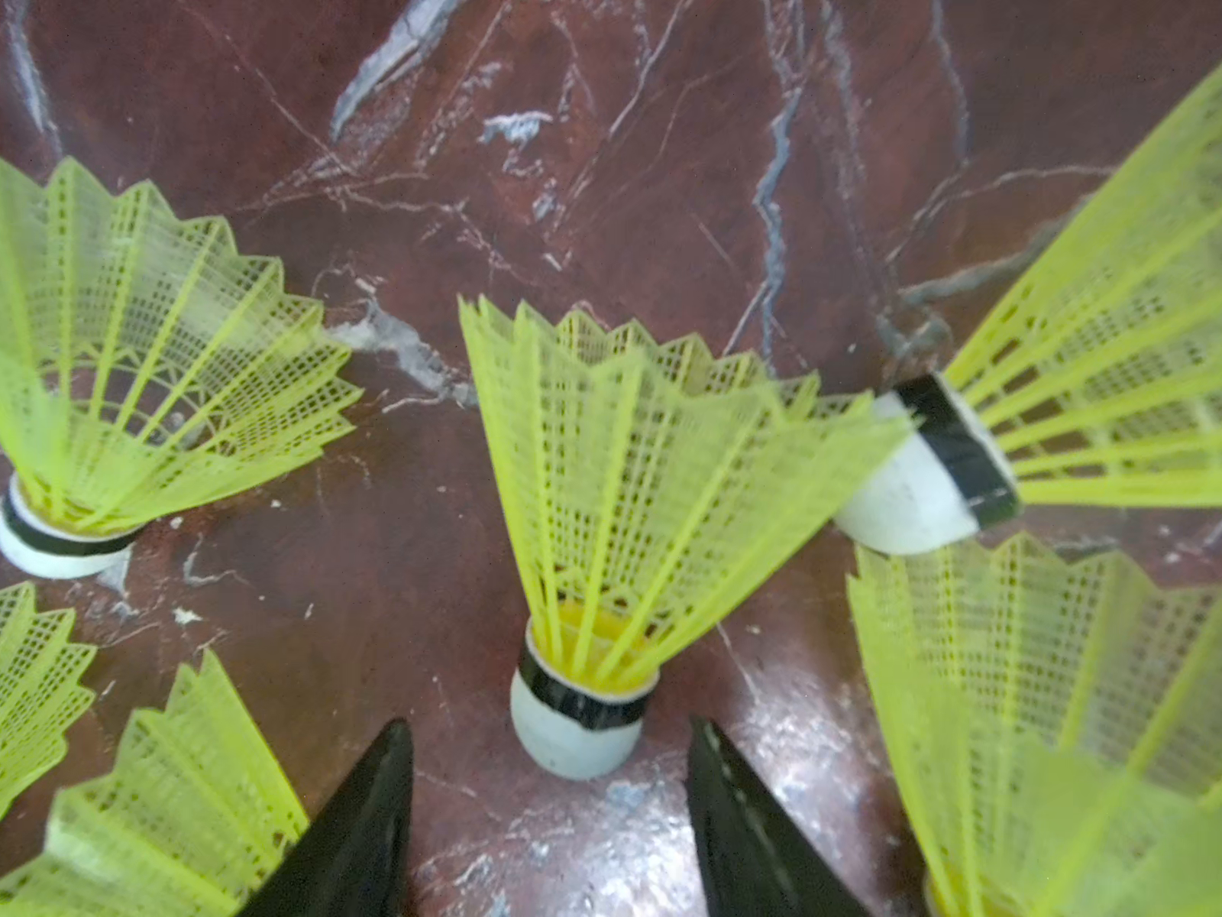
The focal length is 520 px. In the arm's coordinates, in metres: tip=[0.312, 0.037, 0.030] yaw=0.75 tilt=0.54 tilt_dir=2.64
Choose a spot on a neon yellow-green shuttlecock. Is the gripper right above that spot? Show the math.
Neon yellow-green shuttlecock: pixel (170, 835)
Where the gripper would land: (566, 702)
Gap right in the image ≈ -0.062 m
Gap up in the image ≈ -0.011 m
Image right, in the arm's axes = (cos(yaw), sin(yaw)) = (cos(0.75), sin(0.75)) = (0.732, 0.682)
Image up, in the arm's axes = (-sin(yaw), cos(yaw)) = (-0.682, 0.732)
Move = gap right × image right + gap up × image up = -0.062 × (0.732, 0.682) + (-0.011) × (-0.682, 0.732) = (-0.038, -0.050) m
Goal = tip + move = (0.312, 0.037) + (-0.038, -0.050) = (0.274, -0.013) m
Length of the move = √((-0.038)² + (-0.050)²) = 0.063 m
Lined up (within 0.02 m)? 0.063 ≥ 0.02, so no
